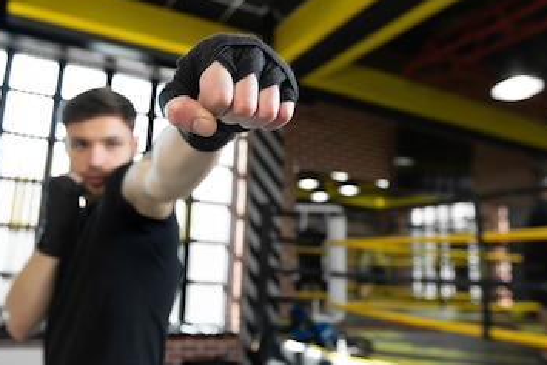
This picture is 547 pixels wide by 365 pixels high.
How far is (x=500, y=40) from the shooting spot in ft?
15.5

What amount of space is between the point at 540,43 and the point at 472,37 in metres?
0.72

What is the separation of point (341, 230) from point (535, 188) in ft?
6.95

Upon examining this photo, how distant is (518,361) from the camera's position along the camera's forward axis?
3363 millimetres

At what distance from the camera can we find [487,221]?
744cm

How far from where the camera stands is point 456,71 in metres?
5.03

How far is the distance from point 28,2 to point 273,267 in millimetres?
3063

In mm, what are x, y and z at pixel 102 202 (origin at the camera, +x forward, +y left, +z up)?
(841, 367, -43)

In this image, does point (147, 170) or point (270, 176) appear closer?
point (147, 170)

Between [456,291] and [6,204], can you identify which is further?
[456,291]

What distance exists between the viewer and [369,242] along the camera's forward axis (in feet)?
13.7

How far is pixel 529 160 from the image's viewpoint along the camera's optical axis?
26.9 feet

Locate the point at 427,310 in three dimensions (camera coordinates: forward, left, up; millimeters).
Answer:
(6245, -2095, -1800)

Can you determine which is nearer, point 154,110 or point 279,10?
point 154,110

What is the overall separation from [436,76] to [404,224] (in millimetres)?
2040

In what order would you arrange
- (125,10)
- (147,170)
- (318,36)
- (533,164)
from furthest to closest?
1. (533,164)
2. (125,10)
3. (318,36)
4. (147,170)

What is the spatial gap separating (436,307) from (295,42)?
6418 mm

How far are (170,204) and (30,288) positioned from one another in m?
0.40

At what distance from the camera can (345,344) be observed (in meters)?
3.29

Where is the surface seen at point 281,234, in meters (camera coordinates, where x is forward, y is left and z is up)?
(3.93, -0.04, -0.49)

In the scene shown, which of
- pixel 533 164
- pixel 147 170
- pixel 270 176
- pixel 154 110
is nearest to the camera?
pixel 154 110

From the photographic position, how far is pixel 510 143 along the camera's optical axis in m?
7.24

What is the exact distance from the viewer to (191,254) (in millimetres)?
661
